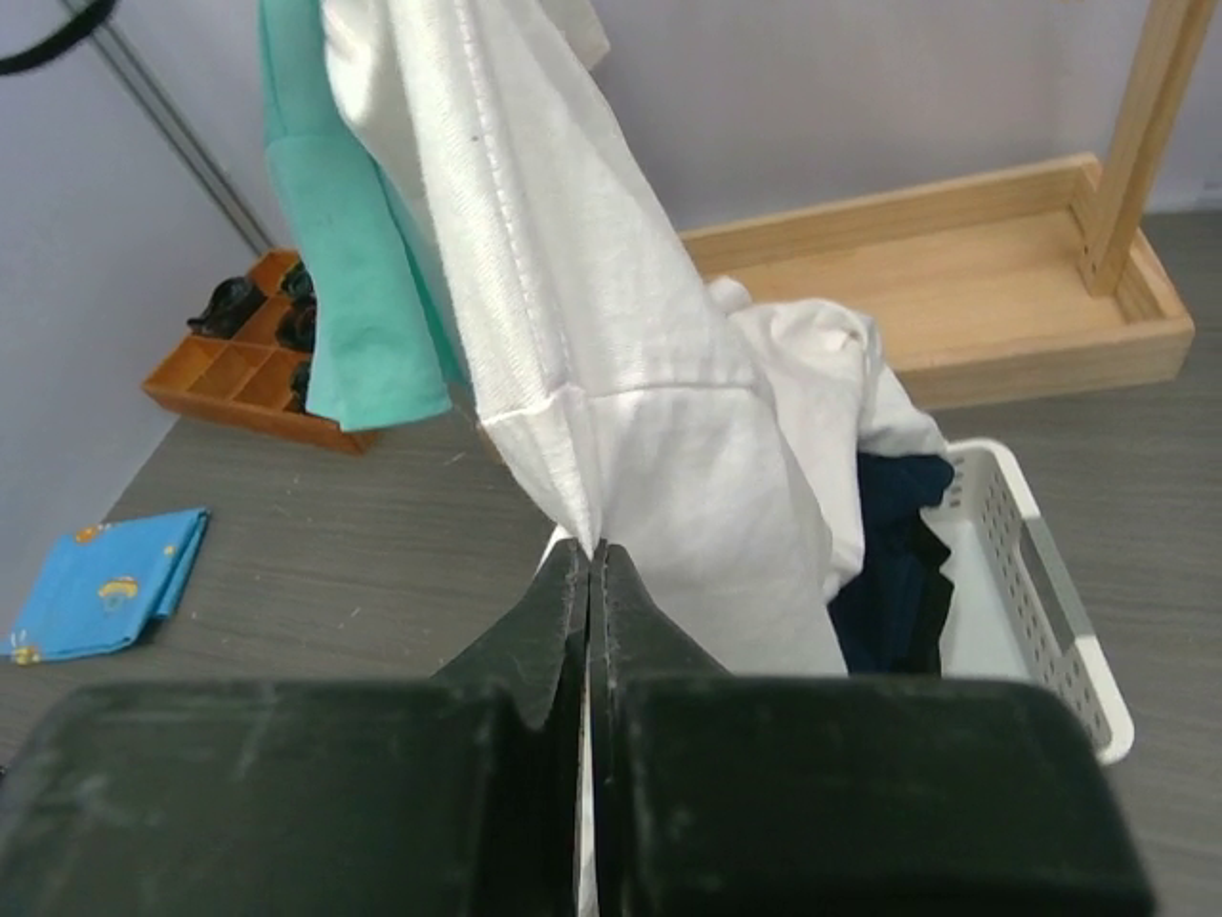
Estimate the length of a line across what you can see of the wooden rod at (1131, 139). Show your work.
Actual size ≈ 3.7 cm
Endpoints: (1113, 133), (1164, 150)
Apparent size = √((1164 - 1113)² + (150 - 133)²) = 54 px
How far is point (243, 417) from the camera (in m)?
0.845
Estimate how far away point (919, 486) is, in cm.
45.8
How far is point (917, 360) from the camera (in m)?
0.591
